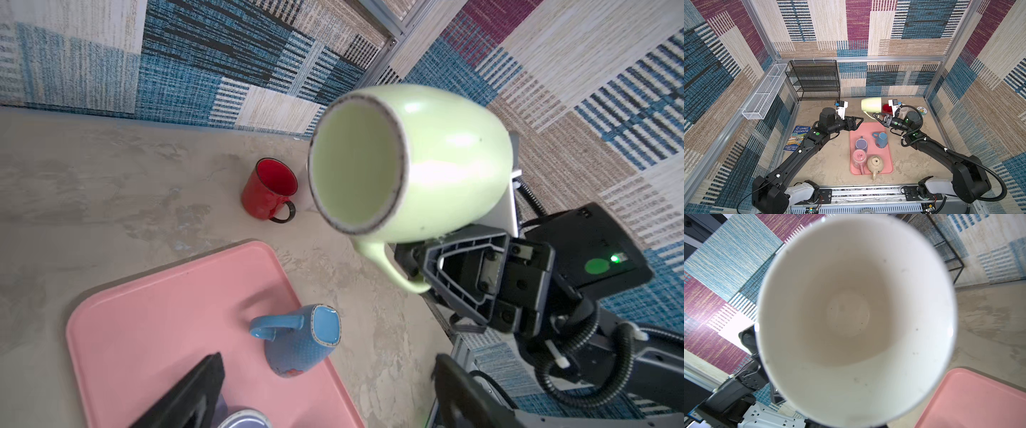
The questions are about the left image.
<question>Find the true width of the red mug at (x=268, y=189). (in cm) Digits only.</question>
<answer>9.3</answer>
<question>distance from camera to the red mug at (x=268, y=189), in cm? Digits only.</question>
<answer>42.7</answer>
